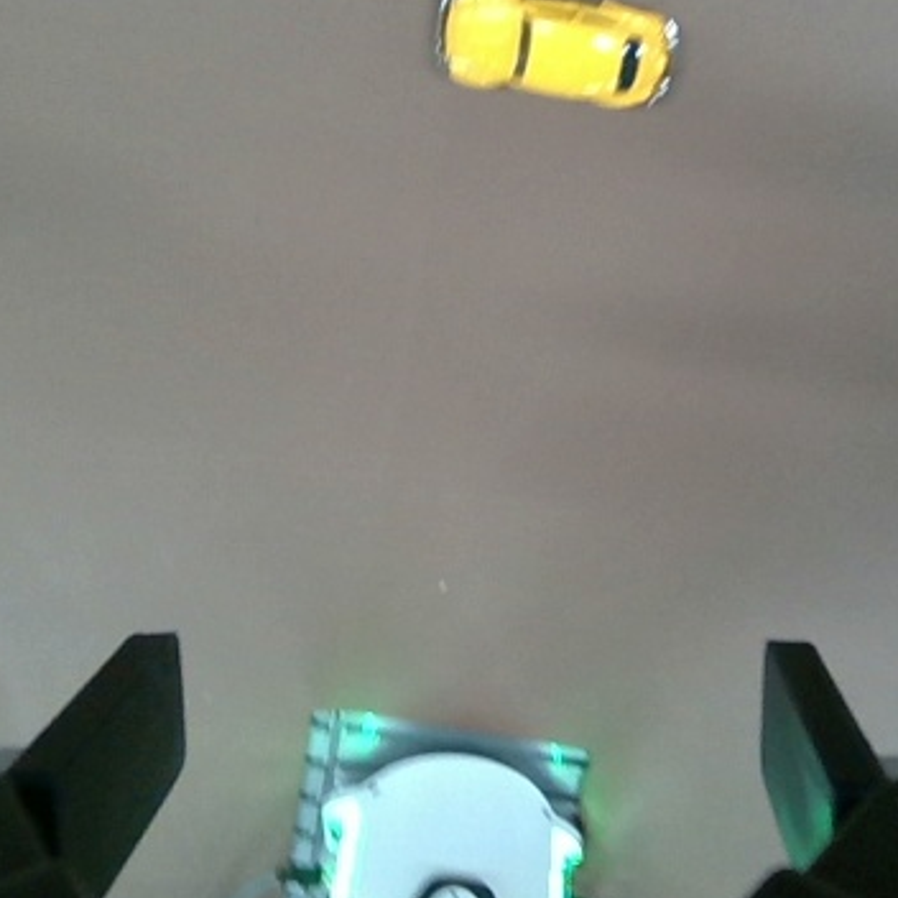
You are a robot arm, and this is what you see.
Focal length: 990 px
Prompt: How would the gripper need to translate, in its own coordinates, for its tips to touch the car at (557, 42)? Report lengths in centimeters. Number only. Use signs: + is right and down and forward.
Response: (+1.8, -14.3, +29.9)

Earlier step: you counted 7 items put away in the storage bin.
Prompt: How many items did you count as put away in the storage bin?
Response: 7 items

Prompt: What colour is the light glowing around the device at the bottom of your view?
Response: The light is green.

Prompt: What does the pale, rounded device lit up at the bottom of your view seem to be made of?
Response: Mostly plastic

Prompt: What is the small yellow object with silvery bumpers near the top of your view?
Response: A toy car

